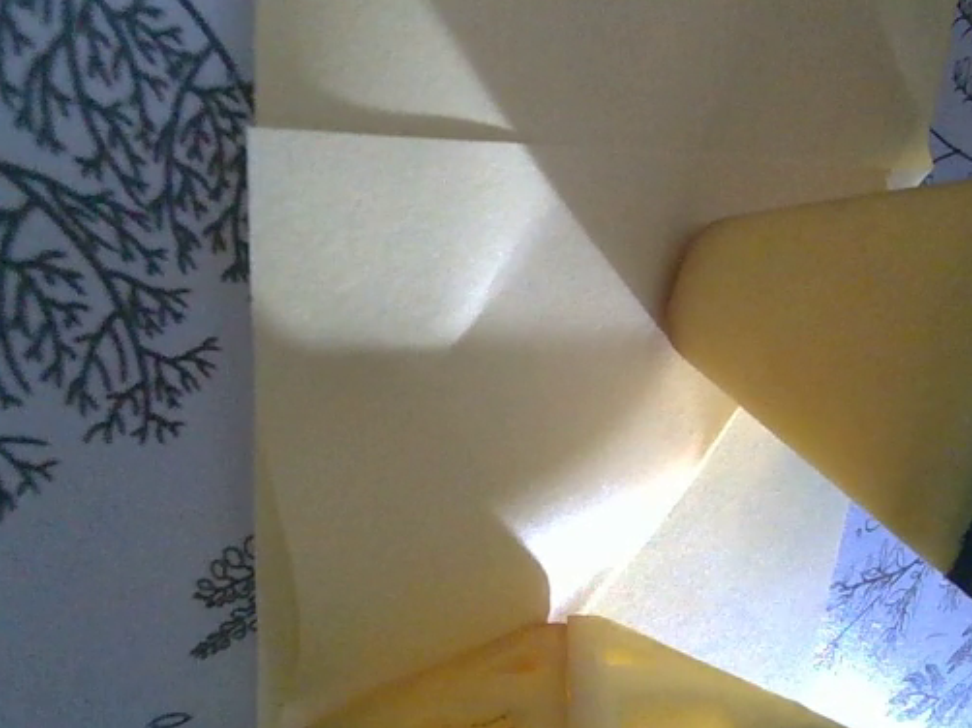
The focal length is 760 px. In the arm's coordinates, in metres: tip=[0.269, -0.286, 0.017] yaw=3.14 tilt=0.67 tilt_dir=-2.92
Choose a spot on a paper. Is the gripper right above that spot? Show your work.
Paper: at (432, 304)
Going straight down, the gripper lands at: (558, 650)
Error right in the image ~ -0.015 m
Error up in the image ~ 0.047 m
Image right, in the arm's axes = (cos(yaw), sin(yaw)) = (cos(3.14), sin(3.14)) = (-1.000, 0.002)
Image up, in the arm's axes = (-sin(yaw), cos(yaw)) = (-0.002, -1.000)
Move = error right * image right + error up * image up = -0.015 * (-1.000, 0.002) + 0.047 * (-0.002, -1.000) = (0.015, -0.047) m
Goal = tip + move = (0.269, -0.286) + (0.015, -0.047) = (0.284, -0.333) m
Distance to move = sqrt(0.015**2 + (-0.047)**2) = 0.049 m
Lined up (within 0.02 m)? 0.049 >= 0.02, so no
